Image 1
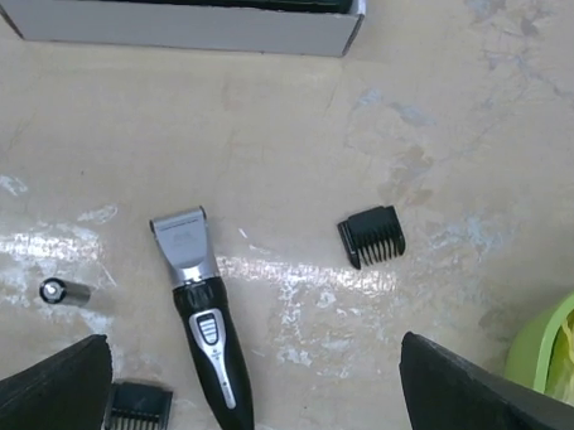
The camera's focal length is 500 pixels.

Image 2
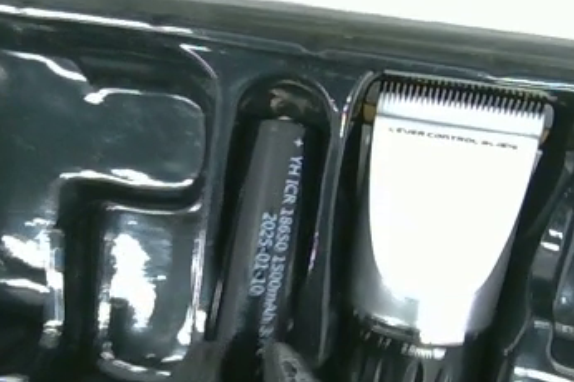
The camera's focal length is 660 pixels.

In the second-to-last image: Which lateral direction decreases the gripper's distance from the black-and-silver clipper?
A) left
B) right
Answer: A)
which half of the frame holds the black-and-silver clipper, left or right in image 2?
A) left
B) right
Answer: B)
